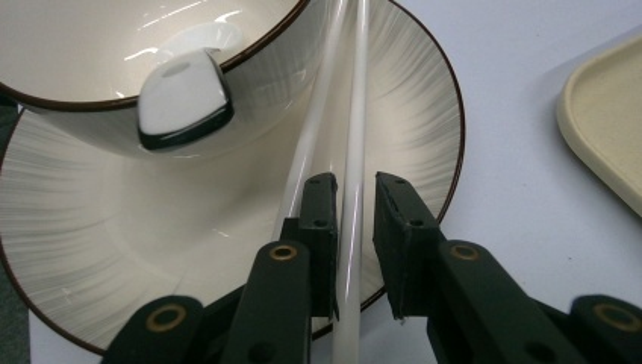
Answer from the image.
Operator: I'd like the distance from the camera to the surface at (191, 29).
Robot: about 153 mm
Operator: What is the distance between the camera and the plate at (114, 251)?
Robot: about 130 mm
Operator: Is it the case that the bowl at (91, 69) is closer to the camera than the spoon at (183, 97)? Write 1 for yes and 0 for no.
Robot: 0
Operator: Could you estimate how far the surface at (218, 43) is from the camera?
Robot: about 148 mm
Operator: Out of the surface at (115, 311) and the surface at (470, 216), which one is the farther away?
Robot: the surface at (470, 216)
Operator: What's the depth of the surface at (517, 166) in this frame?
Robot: about 141 mm
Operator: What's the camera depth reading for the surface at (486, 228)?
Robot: about 130 mm
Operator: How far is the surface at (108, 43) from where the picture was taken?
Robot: about 139 mm
